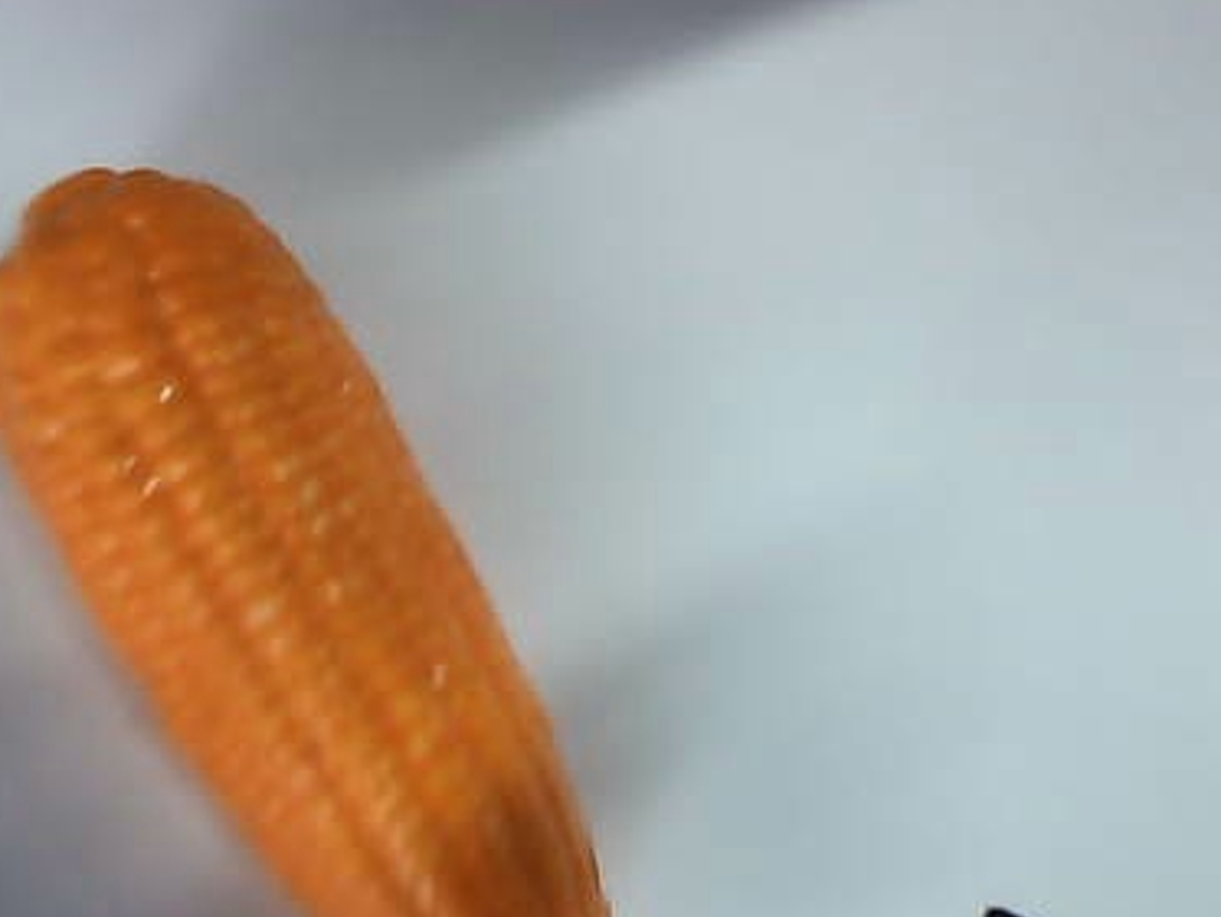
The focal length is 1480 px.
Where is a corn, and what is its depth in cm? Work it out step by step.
Location: (279, 597)
Edge pixels: (149, 704), (457, 531)
Apparent size = sqrt((457 - 149)^2 + (704 - 531)^2) = 353 px
Physical size ≈ 4.8 cm
Depth = focal length * physical size / apparent size = 1480 * 4.8 / 353 = 20.1 cm
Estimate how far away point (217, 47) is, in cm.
25.2
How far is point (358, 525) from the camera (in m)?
0.193
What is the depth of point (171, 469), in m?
0.187
